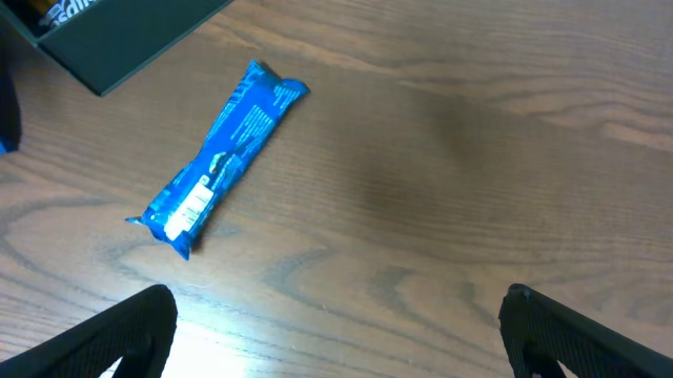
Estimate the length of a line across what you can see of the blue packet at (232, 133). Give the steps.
Physical size ≈ 16.7 cm
Edge pixels: (158, 238), (275, 74)
Size in the image = √((275 - 158)² + (238 - 74)²) = 201 px
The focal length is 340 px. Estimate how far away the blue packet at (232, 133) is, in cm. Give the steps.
Distance from the camera = focal length × physical size / size in the image = 340 × 16.7 / 201 = 28.2 cm
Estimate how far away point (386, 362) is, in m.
0.289
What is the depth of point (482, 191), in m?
0.331
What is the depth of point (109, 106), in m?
0.317
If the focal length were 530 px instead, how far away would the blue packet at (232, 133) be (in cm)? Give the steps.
Distance from the camera = focal length × physical size / size in the image = 530 × 16.7 / 201 = 44.0 cm
